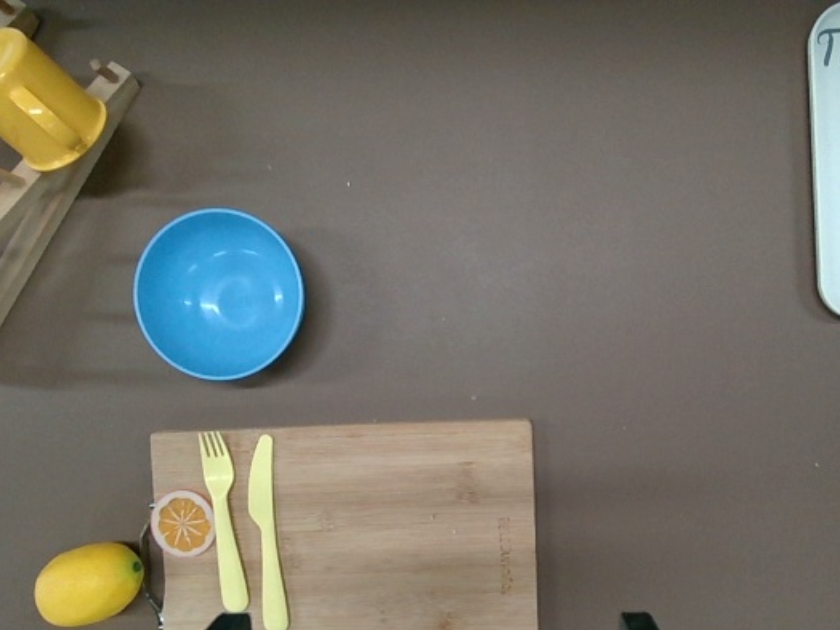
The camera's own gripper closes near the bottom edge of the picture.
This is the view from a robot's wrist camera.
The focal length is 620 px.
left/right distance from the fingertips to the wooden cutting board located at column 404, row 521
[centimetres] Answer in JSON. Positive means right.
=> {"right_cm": -5.2}
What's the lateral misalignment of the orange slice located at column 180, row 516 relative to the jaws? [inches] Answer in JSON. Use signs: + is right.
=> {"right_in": -9.7}
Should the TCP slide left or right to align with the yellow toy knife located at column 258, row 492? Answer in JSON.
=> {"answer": "left"}
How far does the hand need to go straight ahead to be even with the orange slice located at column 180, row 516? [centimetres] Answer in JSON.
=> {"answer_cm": 36.2}
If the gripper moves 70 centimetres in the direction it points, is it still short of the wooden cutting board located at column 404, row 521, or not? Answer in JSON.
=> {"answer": false}
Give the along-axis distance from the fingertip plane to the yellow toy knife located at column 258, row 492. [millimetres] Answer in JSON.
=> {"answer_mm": 364}
